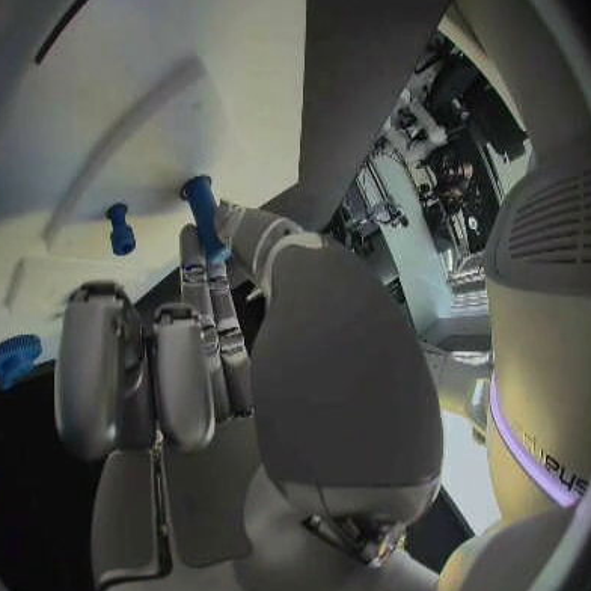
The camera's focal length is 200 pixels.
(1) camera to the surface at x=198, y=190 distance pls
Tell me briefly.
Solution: Looks like 0.103 m.
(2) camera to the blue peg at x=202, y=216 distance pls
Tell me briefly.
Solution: Looks like 0.104 m.
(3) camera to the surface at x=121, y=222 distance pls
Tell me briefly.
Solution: Looks like 0.076 m.
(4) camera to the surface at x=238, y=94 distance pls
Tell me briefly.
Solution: Looks like 0.078 m.
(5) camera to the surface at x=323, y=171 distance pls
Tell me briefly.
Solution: Looks like 0.235 m.
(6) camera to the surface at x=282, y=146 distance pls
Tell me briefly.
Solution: Looks like 0.143 m.
